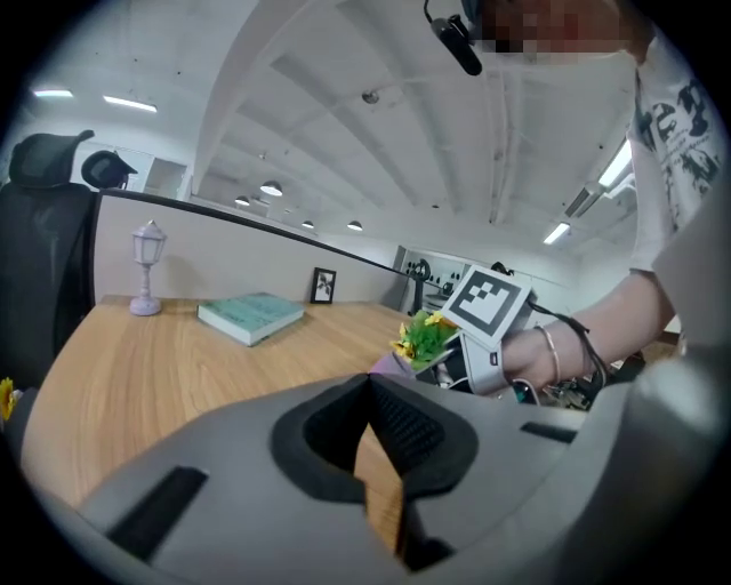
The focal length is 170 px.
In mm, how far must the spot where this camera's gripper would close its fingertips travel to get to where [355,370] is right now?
234

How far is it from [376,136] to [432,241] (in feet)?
11.510

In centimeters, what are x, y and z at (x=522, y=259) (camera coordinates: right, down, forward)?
(434.9, -81.3, 377.9)

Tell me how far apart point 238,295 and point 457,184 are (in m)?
4.654

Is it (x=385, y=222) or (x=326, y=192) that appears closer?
(x=326, y=192)

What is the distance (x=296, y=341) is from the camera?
36.2 centimetres

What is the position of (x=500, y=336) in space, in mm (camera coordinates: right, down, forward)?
(107, 38, 113)

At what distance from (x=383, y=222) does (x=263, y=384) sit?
6314 mm

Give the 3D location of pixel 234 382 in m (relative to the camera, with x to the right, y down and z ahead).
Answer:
(-0.183, 0.130, 0.187)

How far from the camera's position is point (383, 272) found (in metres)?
1.175

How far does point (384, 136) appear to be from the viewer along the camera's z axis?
2.707m

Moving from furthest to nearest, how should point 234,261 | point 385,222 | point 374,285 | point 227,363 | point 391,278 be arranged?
point 385,222 > point 391,278 > point 374,285 > point 234,261 > point 227,363

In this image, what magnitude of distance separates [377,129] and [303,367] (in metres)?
3.931

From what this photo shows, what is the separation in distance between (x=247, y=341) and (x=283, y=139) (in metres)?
4.600

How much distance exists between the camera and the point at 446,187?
11.857 feet

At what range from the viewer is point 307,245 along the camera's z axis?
25.09 inches

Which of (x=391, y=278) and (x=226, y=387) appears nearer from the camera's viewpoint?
(x=226, y=387)

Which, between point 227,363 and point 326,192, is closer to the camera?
point 227,363

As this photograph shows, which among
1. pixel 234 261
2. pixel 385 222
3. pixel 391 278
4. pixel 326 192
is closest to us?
pixel 234 261

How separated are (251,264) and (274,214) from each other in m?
6.509

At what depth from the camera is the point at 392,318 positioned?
82.9 cm

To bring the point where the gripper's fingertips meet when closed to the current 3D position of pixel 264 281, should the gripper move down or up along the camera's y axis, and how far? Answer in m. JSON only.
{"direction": "up", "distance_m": 0.078}

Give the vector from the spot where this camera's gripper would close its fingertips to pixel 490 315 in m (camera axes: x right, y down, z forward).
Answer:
(0.098, -0.030, 0.018)

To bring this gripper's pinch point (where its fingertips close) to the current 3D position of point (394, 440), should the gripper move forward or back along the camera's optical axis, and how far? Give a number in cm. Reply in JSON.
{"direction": "back", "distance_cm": 3.6}

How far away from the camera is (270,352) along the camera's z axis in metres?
0.288

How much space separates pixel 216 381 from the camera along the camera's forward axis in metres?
0.173

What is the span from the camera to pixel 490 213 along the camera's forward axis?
12.404ft
